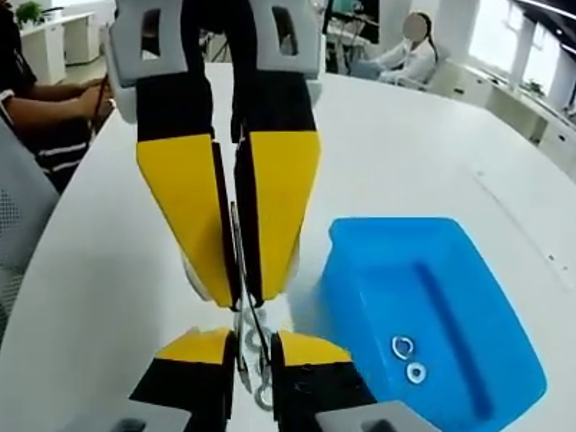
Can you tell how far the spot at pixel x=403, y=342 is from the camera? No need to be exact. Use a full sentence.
The range from the camera to the spot at pixel x=403, y=342 is 197mm.
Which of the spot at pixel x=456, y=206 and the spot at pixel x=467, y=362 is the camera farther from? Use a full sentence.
From the camera's viewpoint, the farther of the spot at pixel x=456, y=206 and the spot at pixel x=467, y=362 is the spot at pixel x=456, y=206.
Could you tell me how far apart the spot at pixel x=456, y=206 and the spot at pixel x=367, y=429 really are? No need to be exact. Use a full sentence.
The vector from the spot at pixel x=456, y=206 to the spot at pixel x=367, y=429 has a length of 368mm.
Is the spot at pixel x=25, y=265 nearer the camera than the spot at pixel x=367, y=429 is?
no
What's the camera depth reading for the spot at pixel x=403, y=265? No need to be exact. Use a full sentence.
The spot at pixel x=403, y=265 is at a depth of 252mm.
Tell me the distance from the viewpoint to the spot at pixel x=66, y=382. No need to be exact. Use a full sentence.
The camera is separated from the spot at pixel x=66, y=382 by 127mm.
